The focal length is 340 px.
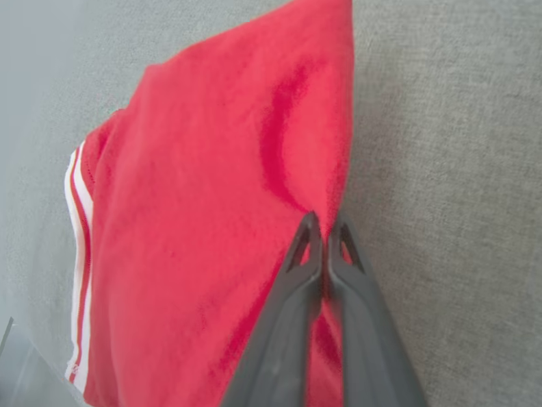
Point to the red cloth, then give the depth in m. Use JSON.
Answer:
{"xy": [207, 213], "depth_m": 0.149}

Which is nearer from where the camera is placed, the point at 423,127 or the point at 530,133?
the point at 530,133

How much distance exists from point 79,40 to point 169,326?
38.1 centimetres

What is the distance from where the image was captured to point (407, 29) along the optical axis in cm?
14.2

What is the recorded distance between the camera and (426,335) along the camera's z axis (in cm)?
11.4

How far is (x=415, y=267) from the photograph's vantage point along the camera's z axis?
0.12 metres

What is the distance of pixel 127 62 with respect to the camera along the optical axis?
0.30 metres

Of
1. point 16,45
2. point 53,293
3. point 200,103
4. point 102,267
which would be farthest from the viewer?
point 16,45

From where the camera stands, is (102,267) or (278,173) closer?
(278,173)

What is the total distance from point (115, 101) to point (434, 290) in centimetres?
27.9

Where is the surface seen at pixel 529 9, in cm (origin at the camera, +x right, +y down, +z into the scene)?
(10.2, -7.8, 11.2)

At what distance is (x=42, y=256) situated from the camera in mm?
324

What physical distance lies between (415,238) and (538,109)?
0.06 meters

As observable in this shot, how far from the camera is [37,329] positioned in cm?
30.5

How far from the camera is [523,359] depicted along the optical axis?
0.10 metres

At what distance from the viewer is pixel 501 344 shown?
0.326 feet

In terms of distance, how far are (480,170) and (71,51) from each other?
17.70 inches

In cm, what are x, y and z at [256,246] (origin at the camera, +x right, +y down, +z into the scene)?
(-0.5, 1.6, 13.2)
